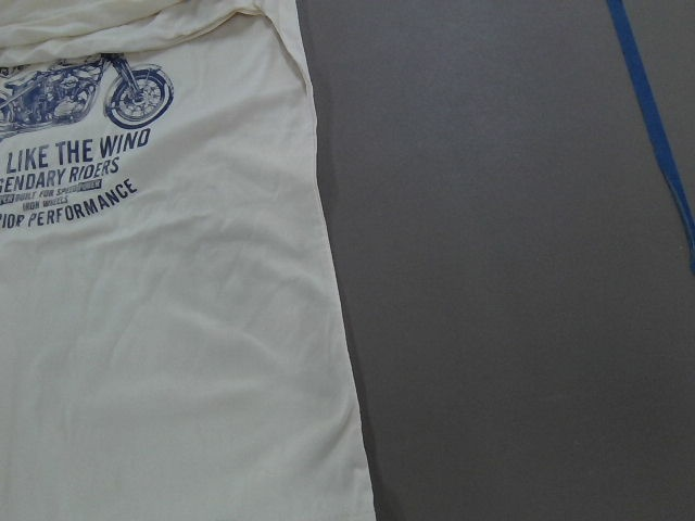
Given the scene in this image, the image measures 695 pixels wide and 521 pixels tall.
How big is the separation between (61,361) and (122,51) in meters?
0.227

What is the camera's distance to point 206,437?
11.45 inches

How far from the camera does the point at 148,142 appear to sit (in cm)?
34.3

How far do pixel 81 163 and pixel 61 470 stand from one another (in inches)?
7.88

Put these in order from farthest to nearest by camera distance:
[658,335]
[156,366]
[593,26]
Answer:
[593,26] > [156,366] > [658,335]

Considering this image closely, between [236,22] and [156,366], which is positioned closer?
[156,366]

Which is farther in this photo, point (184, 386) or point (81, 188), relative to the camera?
point (81, 188)

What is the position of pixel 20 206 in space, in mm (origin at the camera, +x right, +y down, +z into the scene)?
(-227, -36, 346)

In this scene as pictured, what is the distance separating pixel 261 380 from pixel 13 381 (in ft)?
0.527

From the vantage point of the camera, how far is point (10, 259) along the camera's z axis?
33.7 cm

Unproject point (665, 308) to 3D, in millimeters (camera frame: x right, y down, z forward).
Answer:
(176, 28, 280)

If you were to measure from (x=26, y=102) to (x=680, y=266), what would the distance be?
45.4cm

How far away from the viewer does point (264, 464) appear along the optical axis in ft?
0.925

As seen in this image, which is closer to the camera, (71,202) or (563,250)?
(563,250)

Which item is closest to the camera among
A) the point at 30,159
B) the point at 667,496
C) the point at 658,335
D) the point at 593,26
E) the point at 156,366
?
the point at 667,496

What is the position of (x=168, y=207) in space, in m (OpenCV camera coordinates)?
(-0.120, -0.034, 0.335)

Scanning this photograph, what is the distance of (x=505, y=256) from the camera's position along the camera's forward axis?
0.982 ft

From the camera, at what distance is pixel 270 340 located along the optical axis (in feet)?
0.991

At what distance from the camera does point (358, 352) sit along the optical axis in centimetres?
29.6

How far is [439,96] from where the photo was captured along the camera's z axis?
13.15 inches

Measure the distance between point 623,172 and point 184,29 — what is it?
315mm

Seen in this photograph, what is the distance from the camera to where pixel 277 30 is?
36.6cm

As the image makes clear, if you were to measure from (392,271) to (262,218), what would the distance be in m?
0.091
